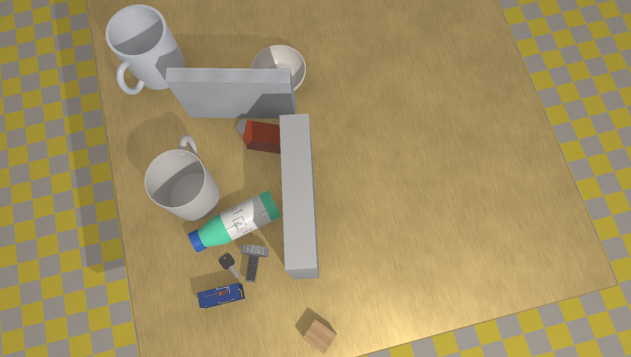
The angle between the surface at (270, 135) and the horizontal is 0°.
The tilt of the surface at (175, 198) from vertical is 89°.
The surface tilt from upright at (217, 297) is 90°.
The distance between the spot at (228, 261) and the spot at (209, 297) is 6 cm.
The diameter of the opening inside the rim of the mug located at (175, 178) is 8 cm.
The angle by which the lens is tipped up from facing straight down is 16°.
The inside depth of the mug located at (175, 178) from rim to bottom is 10 cm.
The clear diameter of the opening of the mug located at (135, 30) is 8 cm.
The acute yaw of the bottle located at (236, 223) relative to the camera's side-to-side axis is 26°.
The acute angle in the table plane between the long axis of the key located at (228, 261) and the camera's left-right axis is 53°.
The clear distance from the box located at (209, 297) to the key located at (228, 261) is 1 cm.
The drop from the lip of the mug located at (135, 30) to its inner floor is 10 cm.
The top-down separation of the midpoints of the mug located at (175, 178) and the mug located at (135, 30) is 22 cm.
